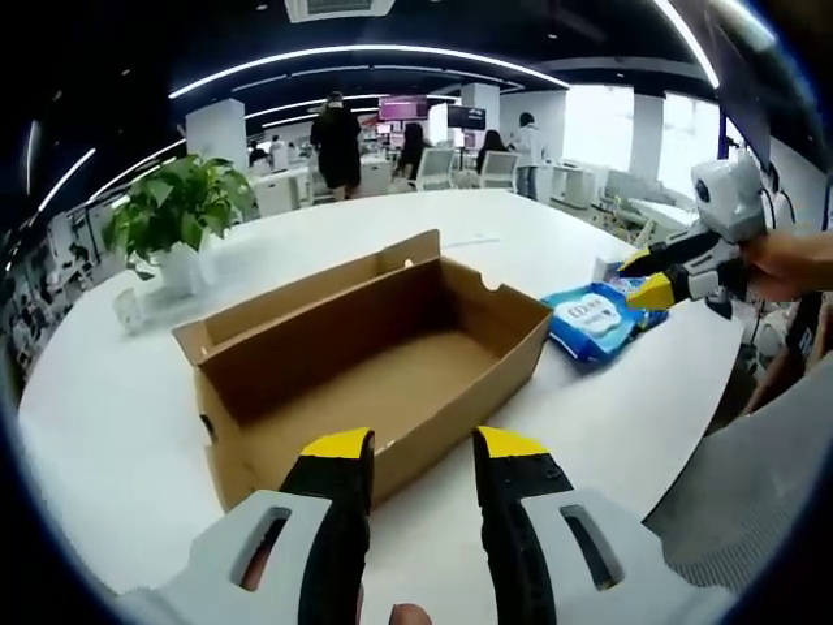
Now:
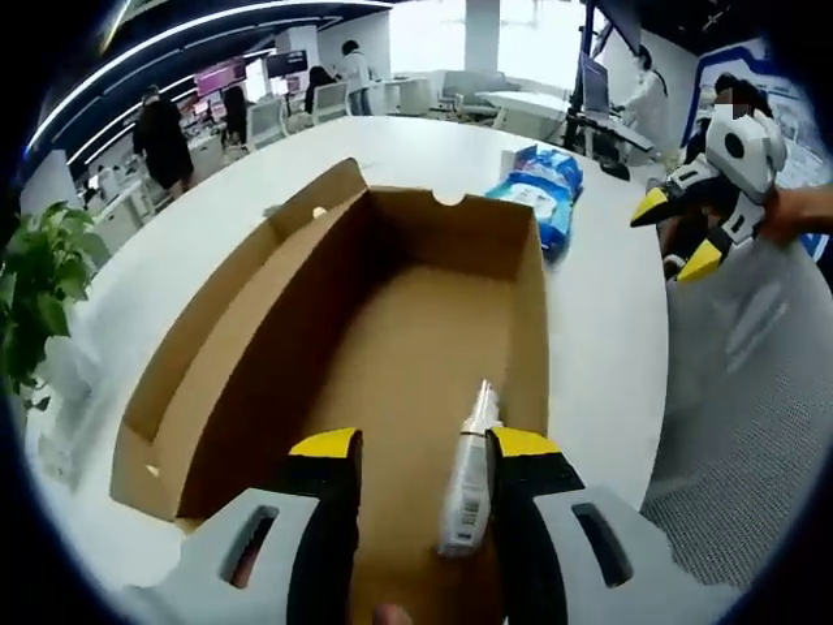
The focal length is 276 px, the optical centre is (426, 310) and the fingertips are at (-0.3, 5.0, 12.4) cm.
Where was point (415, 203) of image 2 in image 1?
[469, 281]
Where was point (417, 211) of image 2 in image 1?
[469, 288]
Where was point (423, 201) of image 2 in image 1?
[474, 280]
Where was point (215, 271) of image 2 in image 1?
[323, 270]
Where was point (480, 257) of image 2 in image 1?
[506, 343]
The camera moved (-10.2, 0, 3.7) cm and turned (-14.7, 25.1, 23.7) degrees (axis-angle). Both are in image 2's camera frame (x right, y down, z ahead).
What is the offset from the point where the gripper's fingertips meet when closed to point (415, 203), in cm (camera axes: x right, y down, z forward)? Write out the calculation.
Same point in image 1: (469, 281)
Lens distortion: small
Corrected for the turn = (469, 281) rotated by (14.7, -25.1, -23.7) degrees = (314, 214)
Disparity in x = 314 - 415 = -101 px
Pixels from centre = 314 - 426 = -112 px
Depth = (focal length · move right - pixels from centre · move ahead) / disparity = (276 · (-10.2) - (-112) · 3.7) / (-101) = (-2815.2 - (-414.4)) / (-101) = -2400.8 / (-101) = 23.8 cm
Right of the camera ≈ -1.0 cm
Down from the camera ≈ -9.7 cm
From the fingertips = (right, down, depth) - fingertips = (-1.0, -9.7, 23.8) - (-0.3, 5.0, 12.4) = (-0.7, -14.7, 11.4) cm
Between the fingers? no
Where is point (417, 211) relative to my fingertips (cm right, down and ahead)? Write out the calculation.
Same point in image 1: (469, 288)
Lens distortion: small
Corrected for the turn = (469, 288) rotated by (14.7, -25.1, -23.7) degrees = (317, 222)
Disparity in x = 317 - 417 = -100 px
Pixels from centre = 317 - 426 = -109 px
Depth = (focal length · move right - pixels from centre · move ahead) / disparity = (276 · (-10.2) - (-109) · 3.7) / (-100) = (-2815.2 - (-403.3)) / (-100) = -2411.9 / (-100) = 24.1 cm
Right of the camera ≈ -0.9 cm
Down from the camera ≈ -9.1 cm
From the fingertips = (right, down, depth) - fingertips = (-0.9, -9.1, 24.1) - (-0.3, 5.0, 12.4) = (-0.6, -14.1, 11.7) cm
Between the fingers? no
